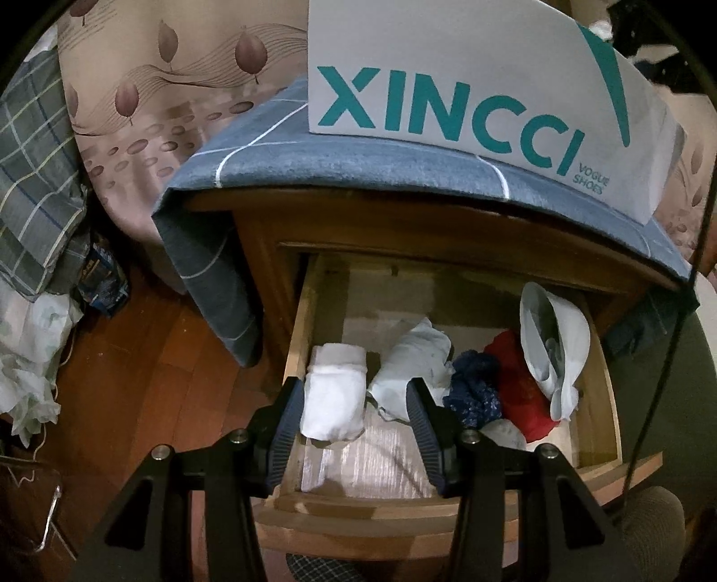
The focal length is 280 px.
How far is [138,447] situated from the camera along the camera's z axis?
41.3cm

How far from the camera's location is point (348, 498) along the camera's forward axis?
20.4cm

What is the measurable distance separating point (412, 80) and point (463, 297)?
293 mm

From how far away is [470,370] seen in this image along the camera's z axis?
0.252 meters

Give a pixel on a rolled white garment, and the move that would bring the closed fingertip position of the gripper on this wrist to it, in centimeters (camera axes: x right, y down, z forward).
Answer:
(334, 399), offset (-1.7, 4.2, 9.2)

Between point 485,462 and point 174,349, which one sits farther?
point 174,349

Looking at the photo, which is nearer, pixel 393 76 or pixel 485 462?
pixel 485 462

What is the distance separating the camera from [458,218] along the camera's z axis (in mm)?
129

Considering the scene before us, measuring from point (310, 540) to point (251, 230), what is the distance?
20.8cm

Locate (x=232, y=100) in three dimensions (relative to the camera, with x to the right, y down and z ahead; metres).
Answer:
(-0.211, -0.359, 0.338)

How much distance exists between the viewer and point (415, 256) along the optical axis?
0.199m

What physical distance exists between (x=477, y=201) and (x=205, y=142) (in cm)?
48.5

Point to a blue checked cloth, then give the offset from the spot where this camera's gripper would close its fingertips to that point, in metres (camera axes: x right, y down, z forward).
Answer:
(359, 161), offset (0.002, -0.094, -0.030)

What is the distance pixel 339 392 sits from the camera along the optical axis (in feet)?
0.743

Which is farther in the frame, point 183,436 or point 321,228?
point 183,436

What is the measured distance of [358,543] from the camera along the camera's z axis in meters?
0.117

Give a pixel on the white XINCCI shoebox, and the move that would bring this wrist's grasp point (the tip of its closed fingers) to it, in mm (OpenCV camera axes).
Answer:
(471, 103), offset (62, -144, -24)

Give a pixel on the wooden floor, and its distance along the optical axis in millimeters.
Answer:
(135, 381), 500 millimeters

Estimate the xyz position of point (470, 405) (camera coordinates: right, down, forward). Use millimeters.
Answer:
(111, 93, 235)

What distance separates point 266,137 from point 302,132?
0.022 meters

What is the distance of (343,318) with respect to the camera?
0.325 meters

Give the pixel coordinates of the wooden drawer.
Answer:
[603, 394]
